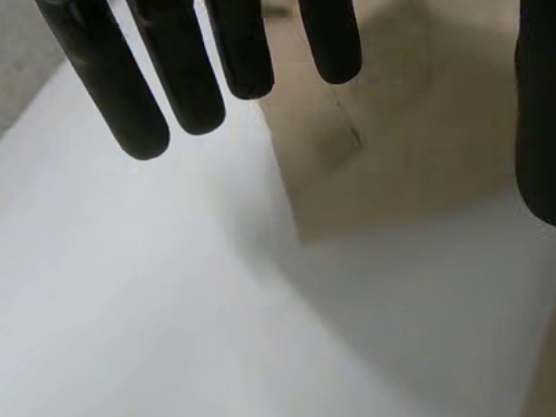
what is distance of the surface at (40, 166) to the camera The surface at (40, 166) sits about 465 millimeters away.
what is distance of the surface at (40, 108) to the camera The surface at (40, 108) sits about 531 millimeters away.
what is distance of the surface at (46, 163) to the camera The surface at (46, 163) sits about 461 millimeters away.
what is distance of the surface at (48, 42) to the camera The surface at (48, 42) sits about 544 millimeters away.
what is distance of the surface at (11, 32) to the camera The surface at (11, 32) sits about 527 millimeters away.
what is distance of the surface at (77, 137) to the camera The surface at (77, 137) sits about 452 millimeters away.
